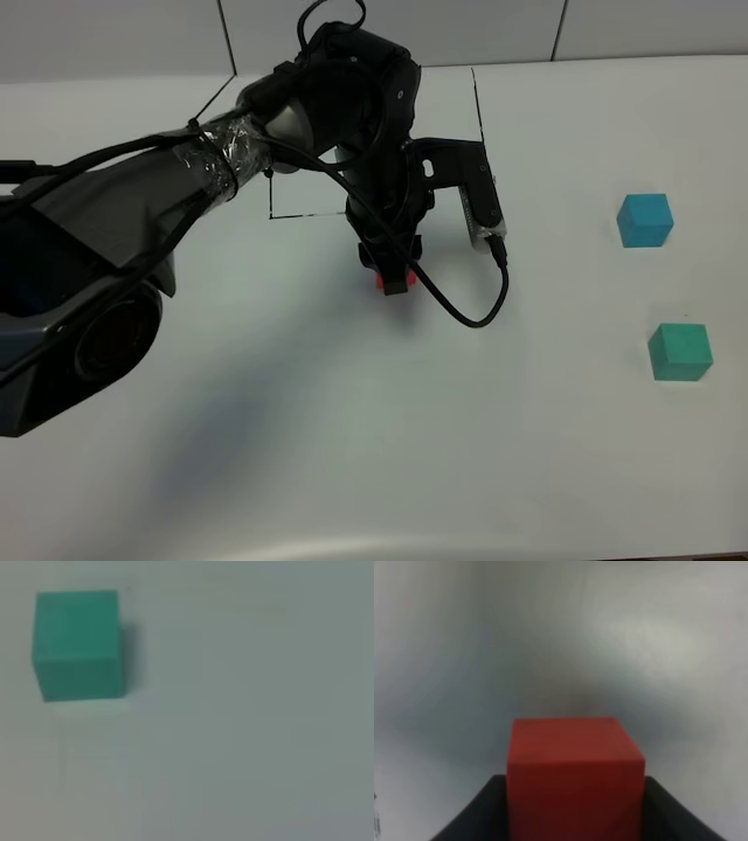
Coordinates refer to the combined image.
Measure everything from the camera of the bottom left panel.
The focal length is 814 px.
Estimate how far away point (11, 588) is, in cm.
45.7
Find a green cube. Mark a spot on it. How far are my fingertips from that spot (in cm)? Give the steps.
Where the fingertips would meet: pixel (221, 812), depth ≈ 12.0 cm
Green cube: pixel (78, 643), depth ≈ 38.4 cm
Forward = object depth − fingertip depth = 38.4 − 12.0 = 26.4 cm
Right of the fingertips ≈ -6.2 cm
Down from the fingertips ≈ -1.4 cm
Total distance = √(forward² + right² + down²) = √(26.4² + (-6.2)² + (-1.4)²) = 27.2 cm
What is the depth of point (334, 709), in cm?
41.3
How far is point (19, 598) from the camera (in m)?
0.45
